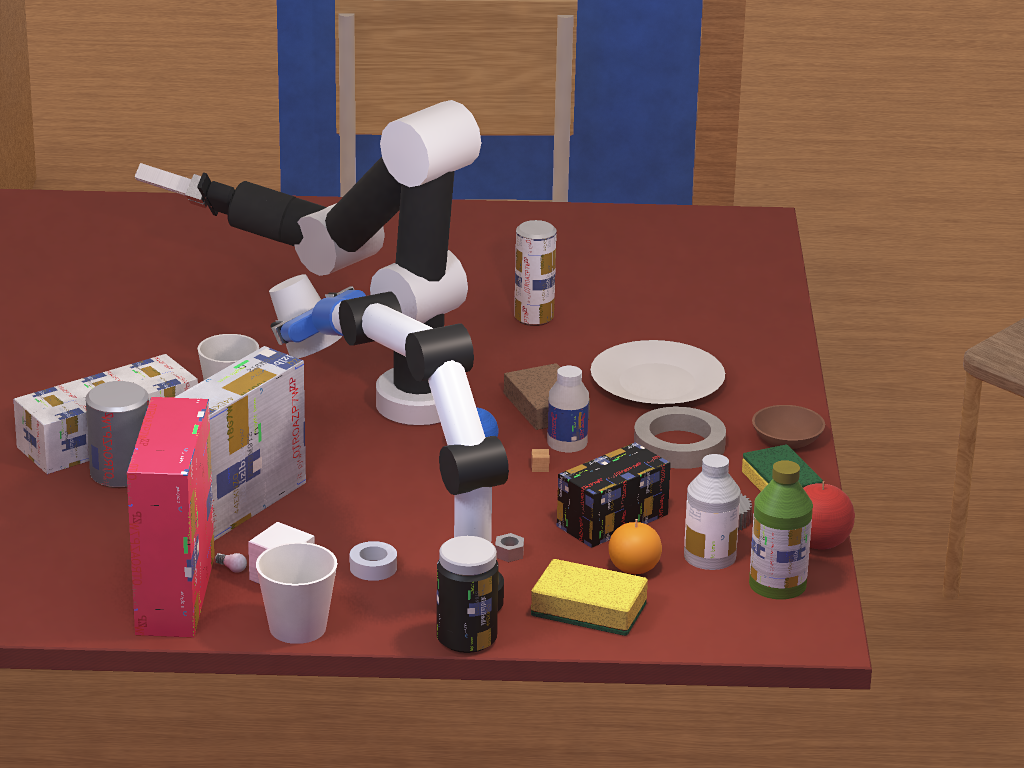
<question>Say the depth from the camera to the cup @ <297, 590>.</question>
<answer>10.2 ft.</answer>
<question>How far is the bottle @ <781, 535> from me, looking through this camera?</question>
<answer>10.5 ft.</answer>
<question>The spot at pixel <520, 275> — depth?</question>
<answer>12.5 ft.</answer>
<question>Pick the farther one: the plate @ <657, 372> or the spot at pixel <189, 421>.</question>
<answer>The plate @ <657, 372>.</answer>
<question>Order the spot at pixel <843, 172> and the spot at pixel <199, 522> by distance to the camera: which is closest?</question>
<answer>The spot at pixel <199, 522>.</answer>
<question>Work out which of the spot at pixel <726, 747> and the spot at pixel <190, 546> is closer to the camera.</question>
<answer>The spot at pixel <190, 546>.</answer>
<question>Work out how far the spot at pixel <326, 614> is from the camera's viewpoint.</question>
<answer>10.4 ft.</answer>
